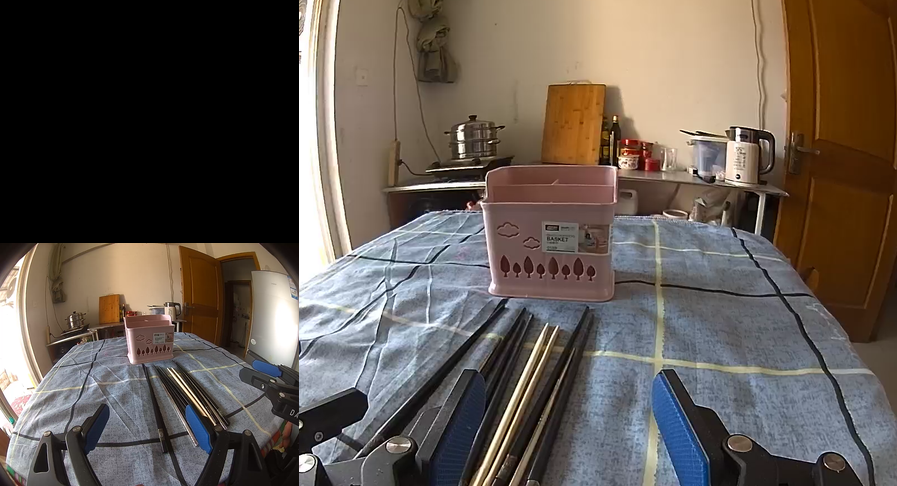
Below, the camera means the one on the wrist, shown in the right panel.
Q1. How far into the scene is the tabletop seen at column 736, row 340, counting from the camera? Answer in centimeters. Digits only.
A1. 29.9

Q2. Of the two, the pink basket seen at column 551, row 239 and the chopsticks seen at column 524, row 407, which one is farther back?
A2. pink basket

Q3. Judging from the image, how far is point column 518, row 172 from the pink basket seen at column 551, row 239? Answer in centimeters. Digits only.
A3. 12.6

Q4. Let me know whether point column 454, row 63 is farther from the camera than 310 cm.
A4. Nope.

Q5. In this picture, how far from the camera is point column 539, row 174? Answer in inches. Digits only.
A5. 17.2

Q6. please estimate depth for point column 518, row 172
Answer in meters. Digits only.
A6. 0.436

